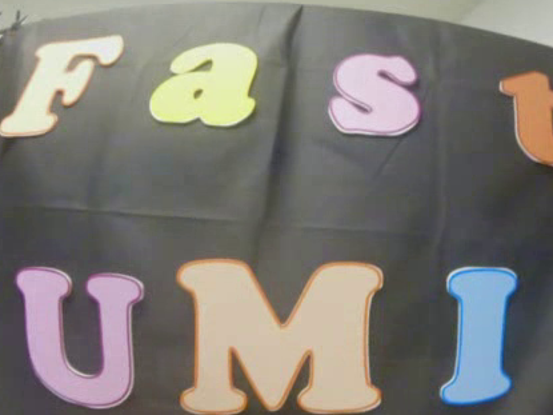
the depth at the spot at 279,43 in cm? Digits only. 83
How far is the spot at 173,252 from where the picture was taken in cm? Digits only. 74
What is the depth value of the spot at 375,126 in cm? Digits only. 80
Along the viewing direction, how far away is the spot at 232,88 in cm? Digits only. 80
